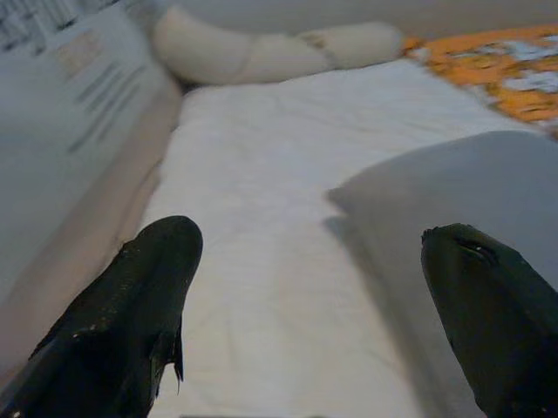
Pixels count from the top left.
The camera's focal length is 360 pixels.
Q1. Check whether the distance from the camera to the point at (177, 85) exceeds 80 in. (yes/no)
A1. no

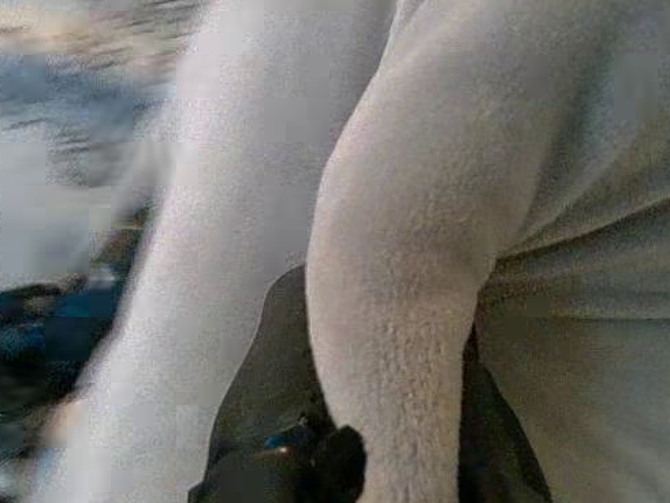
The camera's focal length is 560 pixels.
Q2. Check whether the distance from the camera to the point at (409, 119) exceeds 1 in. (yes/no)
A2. yes

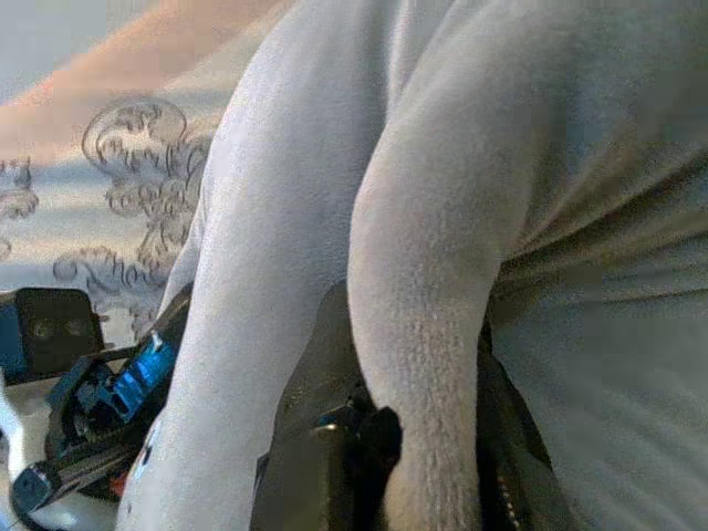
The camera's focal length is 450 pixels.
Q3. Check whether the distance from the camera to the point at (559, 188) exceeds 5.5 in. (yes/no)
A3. no

